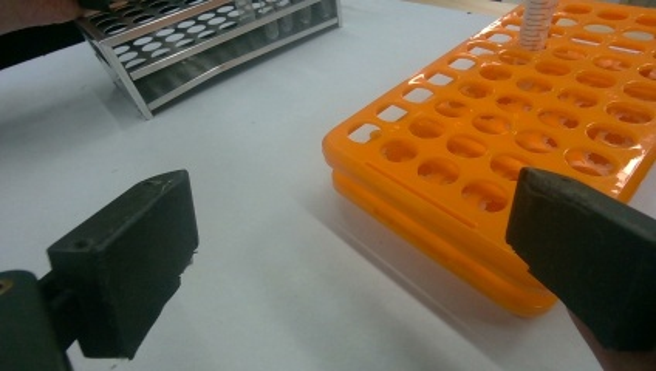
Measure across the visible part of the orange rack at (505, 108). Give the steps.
Real size ≈ 12.8 cm
Edges: (439, 59), (631, 197)
Size in the image = √((631 − 439)² + (197 − 59)²) = 236 px
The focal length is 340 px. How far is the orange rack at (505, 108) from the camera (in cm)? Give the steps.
Depth = focal length × real size ÷ size in the image = 340 × 12.8 ÷ 236 = 18.4 cm
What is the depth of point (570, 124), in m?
0.167
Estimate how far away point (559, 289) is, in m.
0.075
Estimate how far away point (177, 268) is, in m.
0.079
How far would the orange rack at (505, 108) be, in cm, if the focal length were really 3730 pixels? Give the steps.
Depth = focal length × real size ÷ size in the image = 3730 × 12.8 ÷ 236 = 202.3 cm
